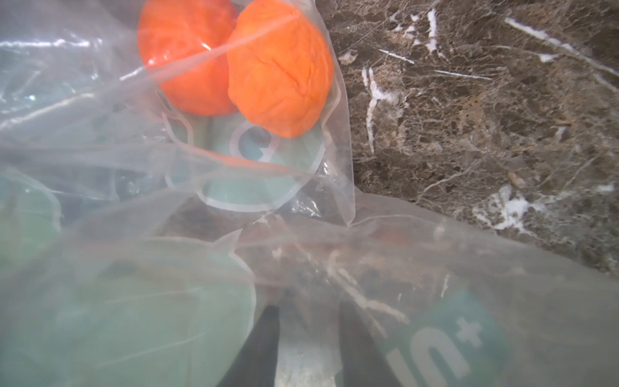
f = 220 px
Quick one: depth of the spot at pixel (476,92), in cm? 16.2 centimetres
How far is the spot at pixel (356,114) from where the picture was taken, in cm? 17.3 centimetres
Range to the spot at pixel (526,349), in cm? 12.6 centimetres
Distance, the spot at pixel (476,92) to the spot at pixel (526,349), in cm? 16.0 centimetres
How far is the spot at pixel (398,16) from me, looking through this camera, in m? 0.186 metres
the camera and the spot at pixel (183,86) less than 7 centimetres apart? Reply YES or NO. NO
